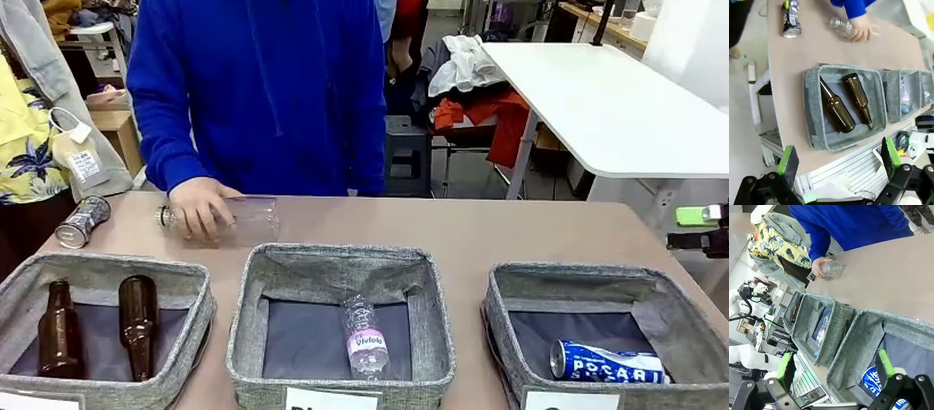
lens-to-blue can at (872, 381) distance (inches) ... 11
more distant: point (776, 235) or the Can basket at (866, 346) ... point (776, 235)
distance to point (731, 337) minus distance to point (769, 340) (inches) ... 119
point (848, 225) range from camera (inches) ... 26
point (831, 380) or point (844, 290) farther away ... point (844, 290)
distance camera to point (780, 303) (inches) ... 95
